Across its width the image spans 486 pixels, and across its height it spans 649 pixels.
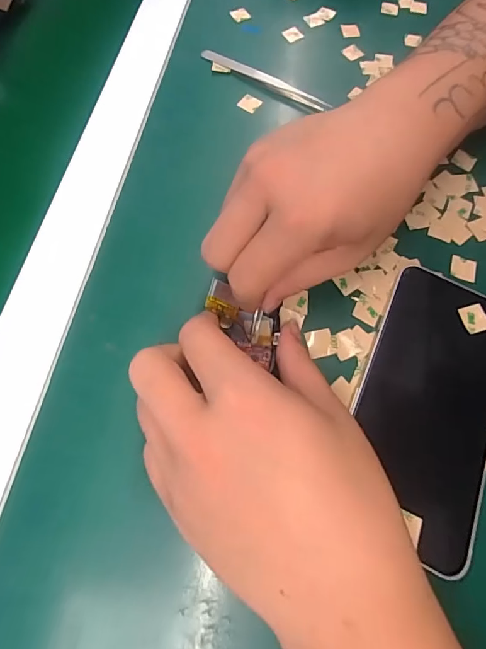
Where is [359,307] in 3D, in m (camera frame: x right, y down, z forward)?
(0.071, -0.013, 0.263)

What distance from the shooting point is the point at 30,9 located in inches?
25.21

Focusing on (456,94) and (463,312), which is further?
(463,312)

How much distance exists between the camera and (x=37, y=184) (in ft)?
3.024

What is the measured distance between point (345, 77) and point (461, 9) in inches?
3.83

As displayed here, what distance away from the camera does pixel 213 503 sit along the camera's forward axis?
0.184 metres

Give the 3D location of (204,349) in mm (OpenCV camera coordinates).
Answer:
(-17, 8, 194)

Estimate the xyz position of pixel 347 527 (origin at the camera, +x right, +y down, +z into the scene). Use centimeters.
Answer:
(3.6, 6.6, 16.9)

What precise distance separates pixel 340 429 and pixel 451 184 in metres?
0.204

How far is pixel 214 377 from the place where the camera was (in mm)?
186

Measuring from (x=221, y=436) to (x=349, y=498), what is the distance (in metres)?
0.051

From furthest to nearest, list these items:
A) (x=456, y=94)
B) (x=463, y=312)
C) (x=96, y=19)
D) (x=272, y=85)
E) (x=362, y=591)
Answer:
1. (x=96, y=19)
2. (x=272, y=85)
3. (x=463, y=312)
4. (x=456, y=94)
5. (x=362, y=591)

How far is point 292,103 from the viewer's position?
309 mm

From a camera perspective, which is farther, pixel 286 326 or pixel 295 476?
pixel 286 326

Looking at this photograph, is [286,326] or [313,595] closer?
[313,595]

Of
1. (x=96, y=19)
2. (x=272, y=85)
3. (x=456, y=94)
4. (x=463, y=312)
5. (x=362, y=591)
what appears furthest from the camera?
(x=96, y=19)

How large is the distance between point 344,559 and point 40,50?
2.977ft

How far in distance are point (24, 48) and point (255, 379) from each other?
2.799ft

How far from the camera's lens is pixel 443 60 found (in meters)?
0.214

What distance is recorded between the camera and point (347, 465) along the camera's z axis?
0.182m

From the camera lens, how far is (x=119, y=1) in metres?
0.634

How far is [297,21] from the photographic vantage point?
1.093 ft

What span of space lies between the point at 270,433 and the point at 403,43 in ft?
1.146
